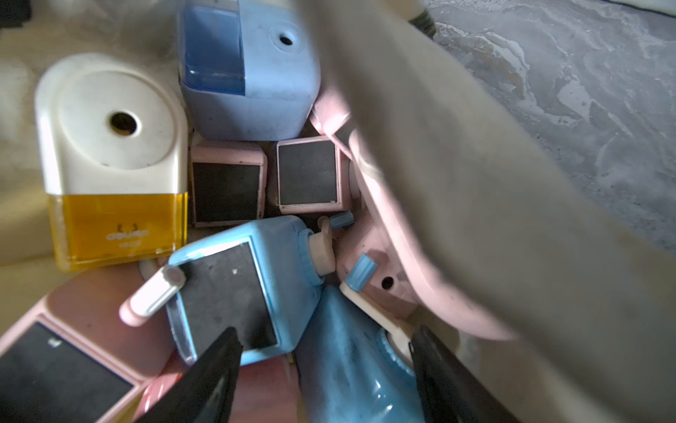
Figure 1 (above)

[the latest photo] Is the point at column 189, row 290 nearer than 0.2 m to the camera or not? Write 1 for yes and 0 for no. 1
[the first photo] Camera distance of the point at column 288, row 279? 0.120 m
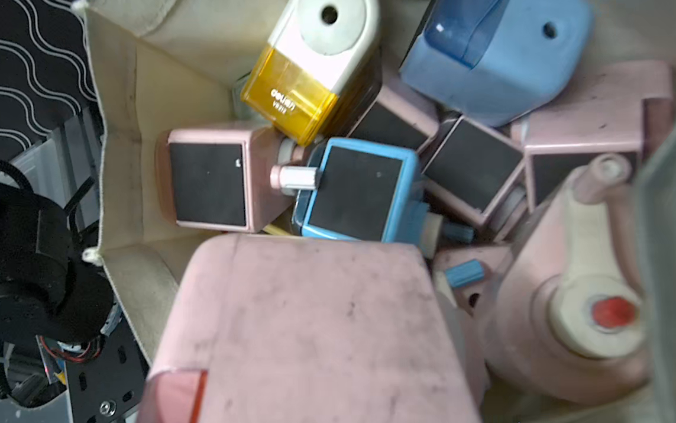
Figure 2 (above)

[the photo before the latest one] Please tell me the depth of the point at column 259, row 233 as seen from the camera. 0.111 m
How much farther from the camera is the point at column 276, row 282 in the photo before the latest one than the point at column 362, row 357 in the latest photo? 0.037 m
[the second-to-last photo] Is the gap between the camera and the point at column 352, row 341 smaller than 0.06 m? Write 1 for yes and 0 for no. 0
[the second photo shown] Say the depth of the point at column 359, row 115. 0.256 m
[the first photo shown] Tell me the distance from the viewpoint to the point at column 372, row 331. 0.136 m
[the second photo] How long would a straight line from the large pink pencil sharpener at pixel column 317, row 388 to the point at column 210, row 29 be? 0.208 m
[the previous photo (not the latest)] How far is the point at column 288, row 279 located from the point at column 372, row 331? 0.058 m
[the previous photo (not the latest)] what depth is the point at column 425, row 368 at 0.084 m
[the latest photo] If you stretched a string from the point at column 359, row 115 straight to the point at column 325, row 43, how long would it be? 0.055 m
